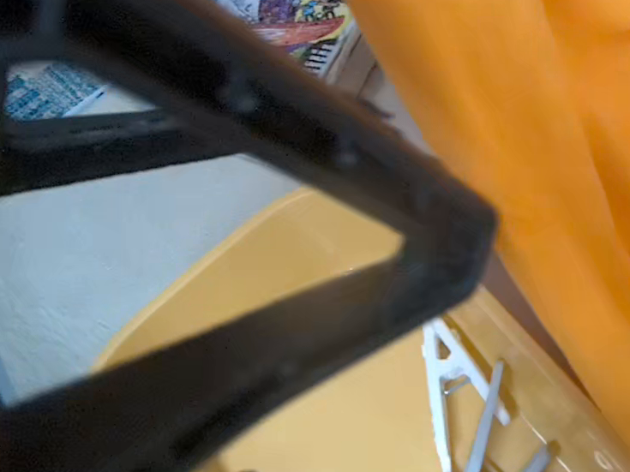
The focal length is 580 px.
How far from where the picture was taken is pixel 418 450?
0.270 m

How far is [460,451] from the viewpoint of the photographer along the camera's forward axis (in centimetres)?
25.7

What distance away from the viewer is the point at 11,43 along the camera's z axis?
49 millimetres

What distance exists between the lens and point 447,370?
264 millimetres

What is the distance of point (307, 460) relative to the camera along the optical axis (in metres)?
0.295

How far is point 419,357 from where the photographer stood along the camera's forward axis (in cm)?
28.4
